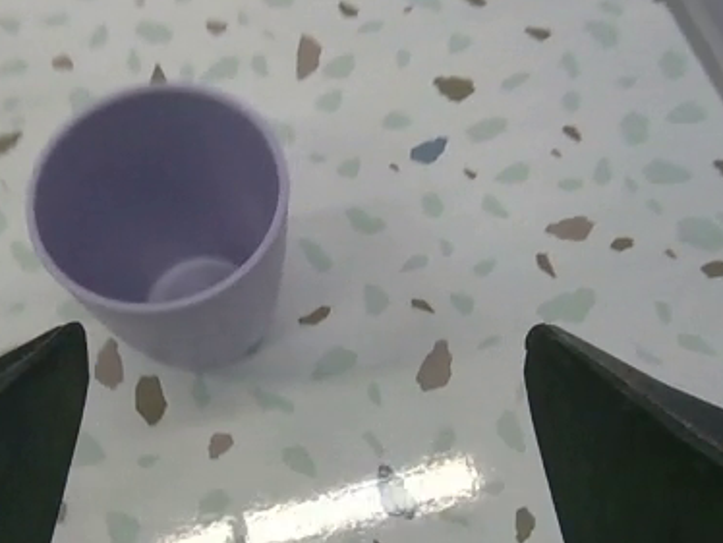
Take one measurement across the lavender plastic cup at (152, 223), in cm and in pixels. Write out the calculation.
True size ~ 7.5 cm
Endpoints: (28, 214), (284, 234)
Apparent size = sqrt((284 - 28)**2 + (234 - 214)**2) = 257 px
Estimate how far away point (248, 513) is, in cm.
28.7
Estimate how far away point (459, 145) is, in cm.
35.5
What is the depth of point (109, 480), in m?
0.293
